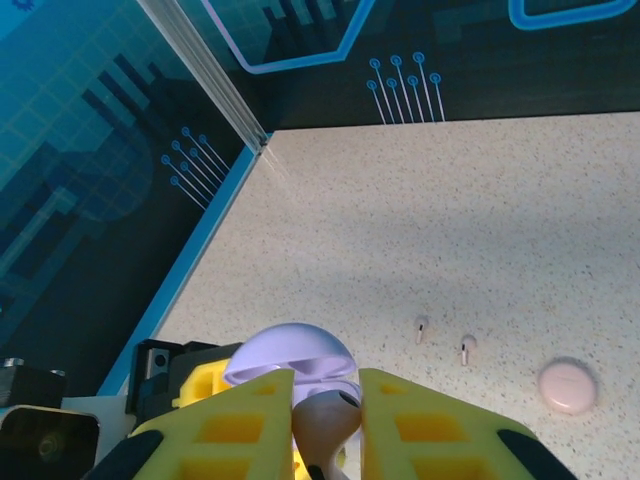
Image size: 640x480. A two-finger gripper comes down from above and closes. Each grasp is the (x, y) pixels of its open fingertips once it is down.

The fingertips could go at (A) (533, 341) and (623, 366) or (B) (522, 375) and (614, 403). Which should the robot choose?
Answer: B

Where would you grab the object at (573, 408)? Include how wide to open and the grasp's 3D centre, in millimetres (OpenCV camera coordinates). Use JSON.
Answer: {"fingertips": [[527, 376], [607, 405]], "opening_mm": 70, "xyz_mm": [246, 147, 391]}

